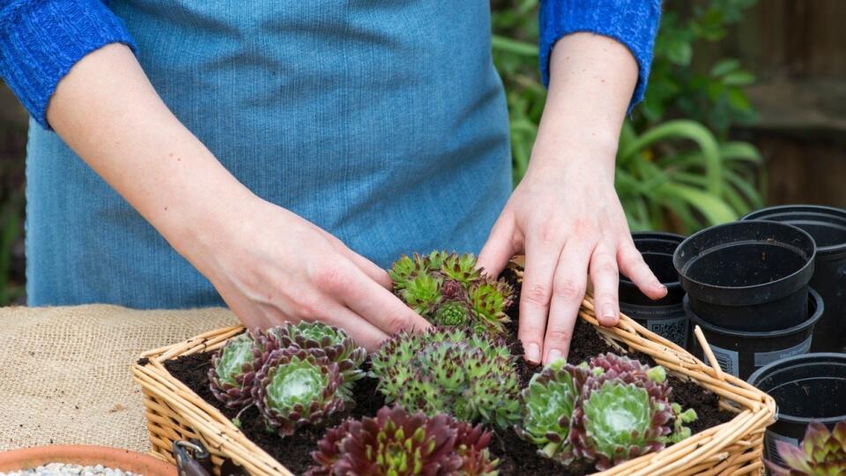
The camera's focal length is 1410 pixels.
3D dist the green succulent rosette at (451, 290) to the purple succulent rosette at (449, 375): 0.108 metres.
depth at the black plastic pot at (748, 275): 0.949 metres.
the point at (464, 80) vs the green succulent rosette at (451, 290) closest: The green succulent rosette at (451, 290).
